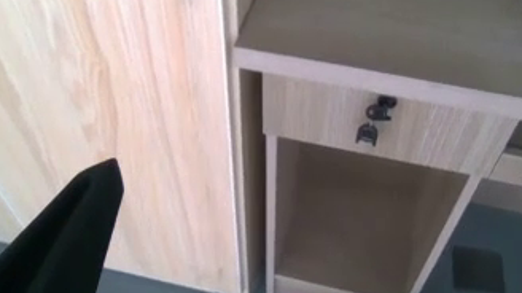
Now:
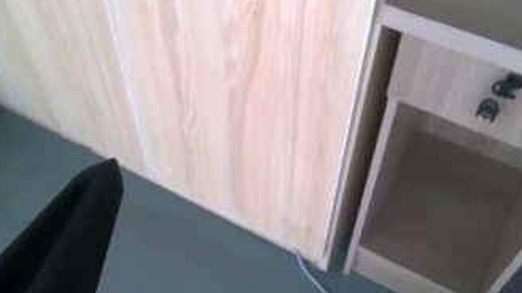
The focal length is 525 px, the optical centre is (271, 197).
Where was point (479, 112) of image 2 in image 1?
[359, 137]
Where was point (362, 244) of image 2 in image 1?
[278, 272]
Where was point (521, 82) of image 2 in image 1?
[392, 102]
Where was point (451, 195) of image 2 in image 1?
[355, 197]
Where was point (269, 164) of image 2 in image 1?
[161, 218]
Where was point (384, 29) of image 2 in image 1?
[242, 71]
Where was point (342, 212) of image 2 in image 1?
[250, 248]
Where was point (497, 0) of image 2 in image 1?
[351, 20]
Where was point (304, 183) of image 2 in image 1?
[202, 230]
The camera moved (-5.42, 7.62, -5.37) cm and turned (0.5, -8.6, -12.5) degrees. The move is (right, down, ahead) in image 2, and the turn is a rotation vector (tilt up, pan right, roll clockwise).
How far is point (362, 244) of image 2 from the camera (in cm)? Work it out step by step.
Same point in image 1: (278, 272)
Lens distortion: small
Without the rotation = (278, 272) rotated by (-0.5, 8.6, 12.5) degrees = (340, 286)
Disparity in y = 286 - 244 = 42 px
Pixels from centre = 286 - 197 = 89 px
Depth = (focal length · move down - pixels from centre · move ahead) / disparity = (525 · 7.62 - 89 · (-5.37)) / 42 = (4000.5 - (-477.93)) / 42 = 4478.43 / 42 = 106.6 cm
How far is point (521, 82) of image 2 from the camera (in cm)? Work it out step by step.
Same point in image 1: (392, 102)
Lens distortion: small
Without the rotation = (392, 102) rotated by (-0.5, 8.6, 12.5) degrees = (496, 141)
Disparity in y = 141 - 82 = 59 px
Pixels from centre = 141 - 197 = -56 px
Depth = (focal length · move down - pixels from centre · move ahead) / disparity = (525 · 7.62 - (-56) · (-5.37)) / 59 = (4000.5 - 300.72) / 59 = 3699.78 / 59 = 62.7 cm
